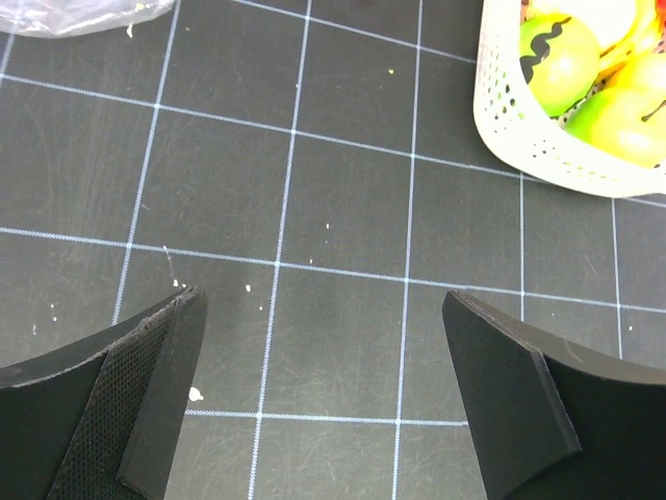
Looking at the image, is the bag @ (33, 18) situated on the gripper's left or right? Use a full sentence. To center on the bag @ (33, 18), the arm must translate left.
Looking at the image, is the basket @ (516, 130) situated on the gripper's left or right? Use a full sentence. To center on the basket @ (516, 130), the arm must translate right.
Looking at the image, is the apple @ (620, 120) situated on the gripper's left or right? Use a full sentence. To center on the apple @ (620, 120), the arm must translate right.
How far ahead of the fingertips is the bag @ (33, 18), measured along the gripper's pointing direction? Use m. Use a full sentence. The along-axis distance from the fingertips to the bag @ (33, 18) works out to 0.226 m.
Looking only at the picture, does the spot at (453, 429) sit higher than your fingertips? No.
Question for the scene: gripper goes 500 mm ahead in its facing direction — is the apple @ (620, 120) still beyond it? No.
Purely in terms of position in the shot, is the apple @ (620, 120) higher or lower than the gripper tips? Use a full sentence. In the shot, the apple @ (620, 120) appears higher than the gripper tips.
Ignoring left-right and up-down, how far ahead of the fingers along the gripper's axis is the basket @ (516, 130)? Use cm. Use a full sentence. The gripper's remaining advance to be level with the basket @ (516, 130) is 18.6 cm.
